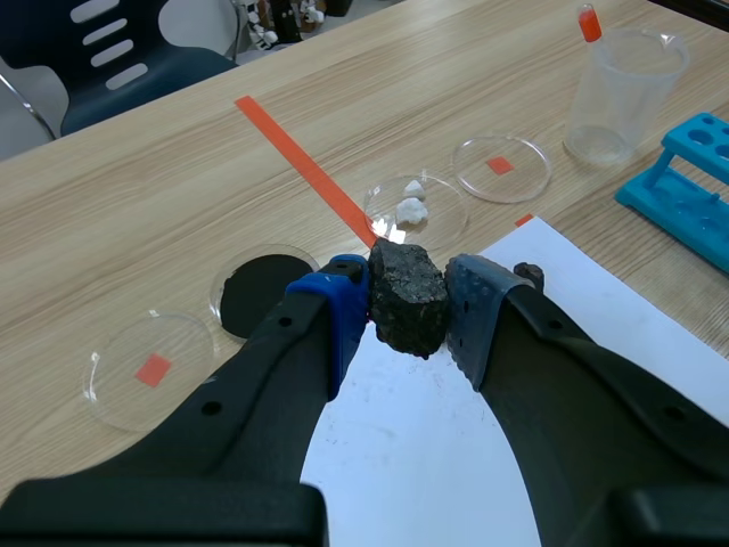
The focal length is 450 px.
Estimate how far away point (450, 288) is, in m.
0.145
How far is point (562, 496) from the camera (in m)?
0.092
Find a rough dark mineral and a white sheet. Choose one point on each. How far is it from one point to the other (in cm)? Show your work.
Rough dark mineral: at (406, 282), depth ≈ 14.6 cm
White sheet: at (432, 446), depth ≈ 28.4 cm
Offset in the image plane ≈ 10.8 cm
Depth offset = 28.4 - 14.6 = 13.8 cm
Distance = sqrt(offset in the image plane^2 + depth offset^2) = sqrt(10.8^2 + 13.8^2) = 17.5 cm
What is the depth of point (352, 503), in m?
0.268
